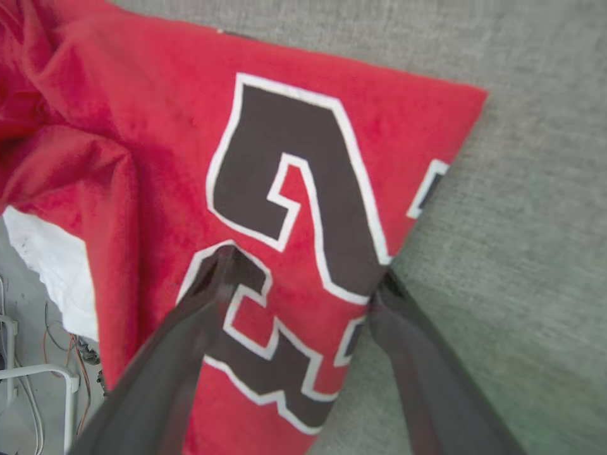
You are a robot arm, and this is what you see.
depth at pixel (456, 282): 3.2 inches
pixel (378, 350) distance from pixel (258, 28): 4.2 inches
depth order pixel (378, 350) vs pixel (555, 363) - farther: pixel (378, 350)
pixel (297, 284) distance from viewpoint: 3.6 inches
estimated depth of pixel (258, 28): 3.7 inches
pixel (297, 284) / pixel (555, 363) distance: 2.6 inches
